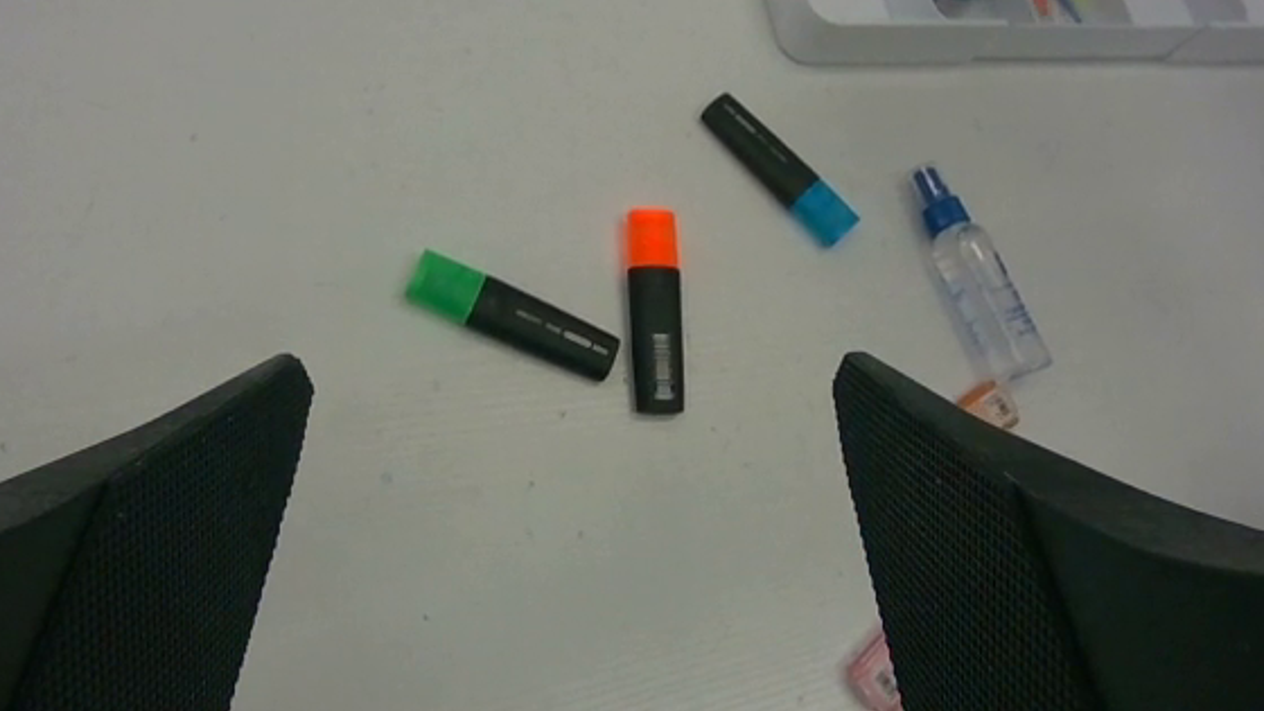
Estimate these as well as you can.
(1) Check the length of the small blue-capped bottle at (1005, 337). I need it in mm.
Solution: 129 millimetres
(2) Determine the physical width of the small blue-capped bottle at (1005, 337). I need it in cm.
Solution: 3.3 centimetres
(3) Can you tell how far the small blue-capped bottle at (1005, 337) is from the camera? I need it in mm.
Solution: 473 millimetres
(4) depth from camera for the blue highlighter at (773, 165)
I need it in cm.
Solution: 48.6 centimetres
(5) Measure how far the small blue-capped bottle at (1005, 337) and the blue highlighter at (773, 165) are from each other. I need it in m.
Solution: 0.156 metres
